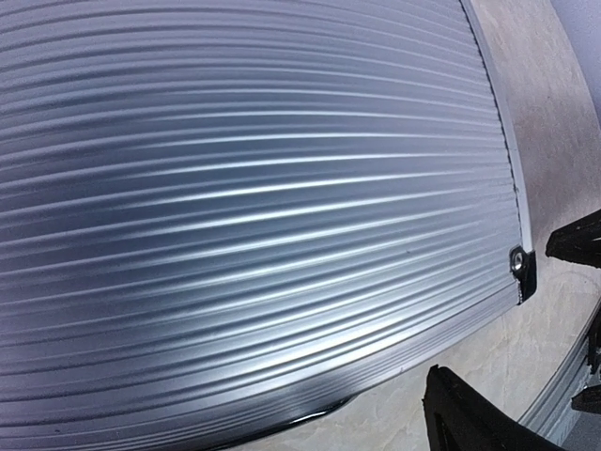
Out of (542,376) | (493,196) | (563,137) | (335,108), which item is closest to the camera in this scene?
(335,108)

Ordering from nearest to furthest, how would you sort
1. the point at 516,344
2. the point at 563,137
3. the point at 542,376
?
the point at 516,344 → the point at 542,376 → the point at 563,137

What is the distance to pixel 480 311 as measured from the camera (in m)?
0.080

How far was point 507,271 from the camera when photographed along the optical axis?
88 mm

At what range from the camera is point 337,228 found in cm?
6.3

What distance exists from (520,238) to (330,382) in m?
0.078

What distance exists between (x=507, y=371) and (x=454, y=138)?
195mm

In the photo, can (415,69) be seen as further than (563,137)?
No

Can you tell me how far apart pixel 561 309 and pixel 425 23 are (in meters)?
0.284

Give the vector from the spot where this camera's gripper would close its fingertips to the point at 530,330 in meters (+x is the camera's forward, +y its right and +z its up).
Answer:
(0.108, 0.172, -0.028)

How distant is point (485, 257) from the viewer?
0.083 meters

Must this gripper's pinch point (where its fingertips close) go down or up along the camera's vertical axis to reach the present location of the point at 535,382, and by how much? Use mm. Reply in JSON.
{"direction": "down", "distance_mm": 80}

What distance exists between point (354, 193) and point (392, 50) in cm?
4.0

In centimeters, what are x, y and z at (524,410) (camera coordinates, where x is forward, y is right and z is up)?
(20.0, 18.4, -15.1)

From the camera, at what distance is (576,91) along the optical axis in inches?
12.39

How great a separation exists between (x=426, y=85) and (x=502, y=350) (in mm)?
191

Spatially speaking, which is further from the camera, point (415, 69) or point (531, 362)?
point (531, 362)

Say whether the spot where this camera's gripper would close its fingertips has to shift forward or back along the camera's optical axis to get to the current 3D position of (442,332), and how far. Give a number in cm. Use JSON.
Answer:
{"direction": "back", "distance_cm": 2.1}

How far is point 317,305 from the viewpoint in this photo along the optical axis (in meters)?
0.060

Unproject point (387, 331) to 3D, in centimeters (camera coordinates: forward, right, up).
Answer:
(6.7, 1.8, -2.2)

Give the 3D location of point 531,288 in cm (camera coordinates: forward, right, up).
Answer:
(9.4, 7.9, -2.2)

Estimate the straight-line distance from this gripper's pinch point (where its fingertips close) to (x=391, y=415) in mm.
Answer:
77

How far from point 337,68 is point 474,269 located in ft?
0.201

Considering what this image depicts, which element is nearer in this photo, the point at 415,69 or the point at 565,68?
the point at 415,69

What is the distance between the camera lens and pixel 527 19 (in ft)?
0.885

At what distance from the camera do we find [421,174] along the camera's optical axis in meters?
0.073

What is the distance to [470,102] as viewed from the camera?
0.281ft
